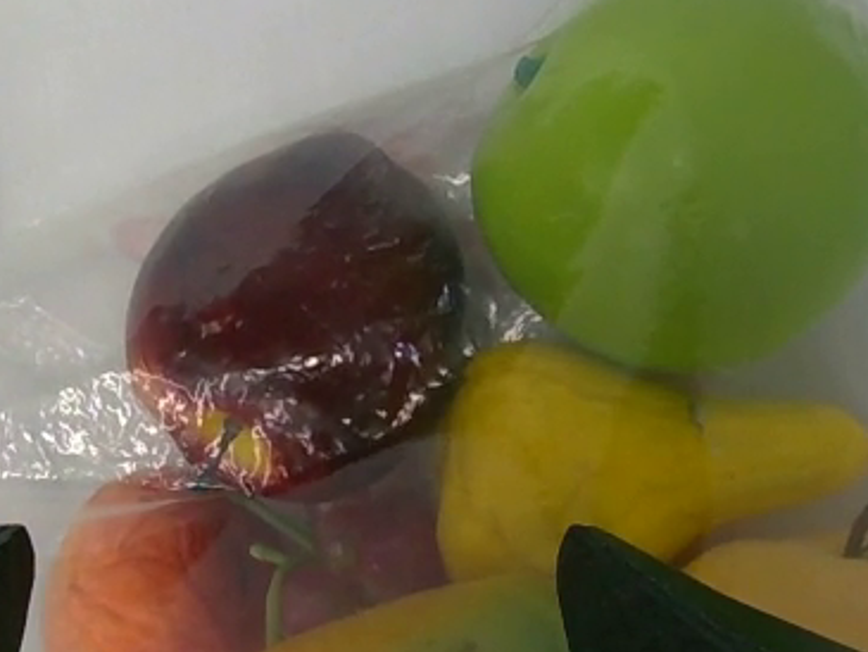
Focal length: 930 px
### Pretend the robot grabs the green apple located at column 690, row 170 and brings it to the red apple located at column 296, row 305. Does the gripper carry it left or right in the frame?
left

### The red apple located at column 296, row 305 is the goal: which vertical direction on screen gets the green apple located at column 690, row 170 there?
down

